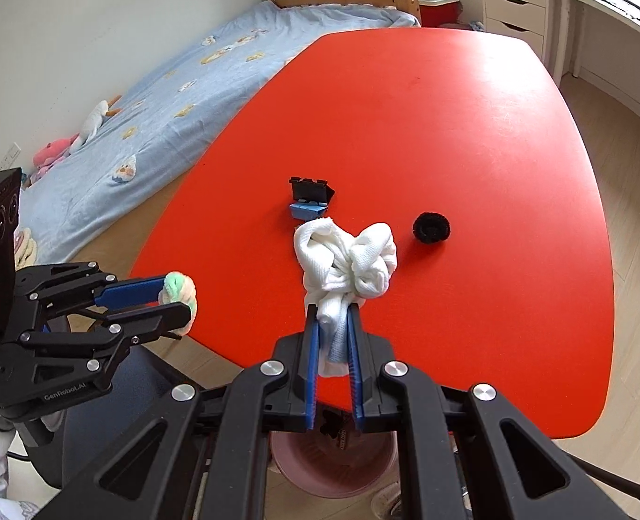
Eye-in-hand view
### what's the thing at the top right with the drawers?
It's a white drawer unit with dark handle slots.

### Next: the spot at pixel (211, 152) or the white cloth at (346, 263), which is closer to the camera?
The white cloth at (346, 263)

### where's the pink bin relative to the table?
The pink bin is on the floor by the near edge of the red table.

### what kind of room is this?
A bedroom

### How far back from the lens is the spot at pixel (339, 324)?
11 cm

